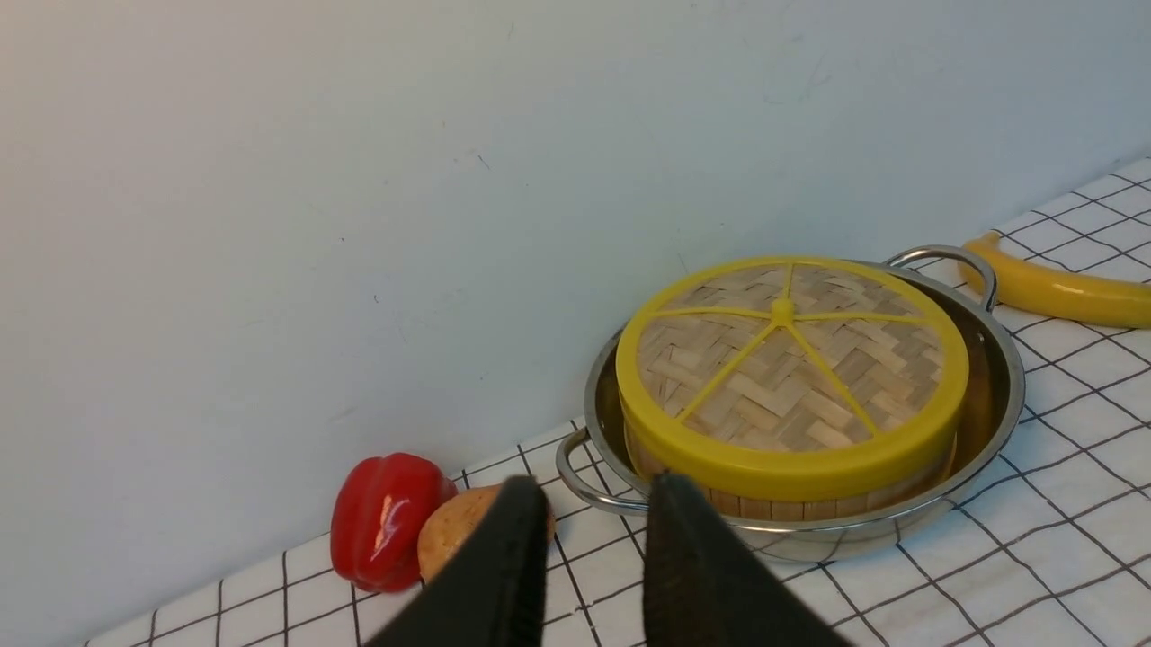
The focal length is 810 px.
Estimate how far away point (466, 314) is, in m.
0.581
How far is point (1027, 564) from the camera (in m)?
0.465
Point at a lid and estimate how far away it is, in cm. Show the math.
Pixel: (793, 356)
Edges: (619, 378), (966, 378)
Apparent span = 966 - 619 = 347 px
Physical span ≈ 20.8 cm
Distance from the camera = focal length * physical span / apparent span = 810 * 20.8 / 347 = 48.6 cm
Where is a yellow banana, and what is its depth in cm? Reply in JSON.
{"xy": [1093, 299], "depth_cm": 60.3}
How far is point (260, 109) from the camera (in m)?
0.468
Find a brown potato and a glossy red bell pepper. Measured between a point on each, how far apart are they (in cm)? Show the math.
Brown potato: at (450, 527), depth ≈ 50.7 cm
Glossy red bell pepper: at (397, 486), depth ≈ 53.0 cm
Difference in the image plane ≈ 4.3 cm
Depth difference = 53.0 - 50.7 = 2.3 cm
Straight-line distance = sqrt(difference in the image plane^2 + depth difference^2) = sqrt(4.3^2 + 2.3^2) = 4.9 cm
